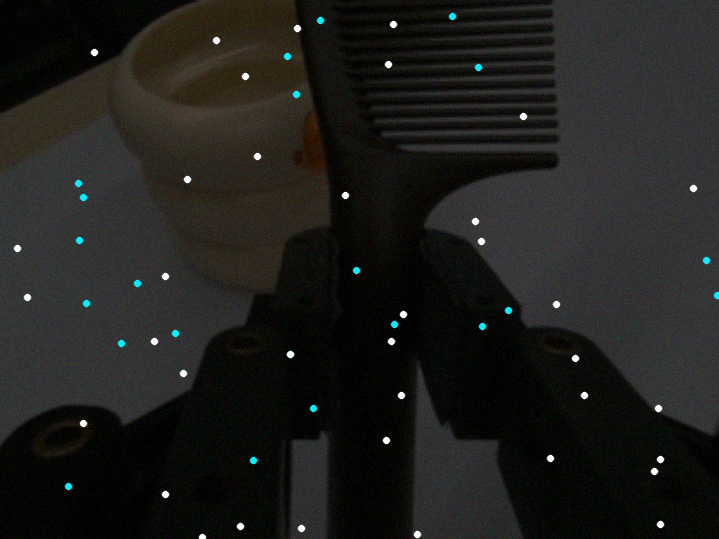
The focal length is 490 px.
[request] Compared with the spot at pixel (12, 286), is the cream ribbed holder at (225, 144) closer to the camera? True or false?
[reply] true
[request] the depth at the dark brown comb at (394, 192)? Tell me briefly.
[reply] 0.094 meters, roughly.
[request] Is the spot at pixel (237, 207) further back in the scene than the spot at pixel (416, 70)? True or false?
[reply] true
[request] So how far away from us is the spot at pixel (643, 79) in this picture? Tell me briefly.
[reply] Roughly 0.326 meters from the viewpoint.
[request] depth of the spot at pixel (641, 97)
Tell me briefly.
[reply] Roughly 0.315 meters from the viewpoint.
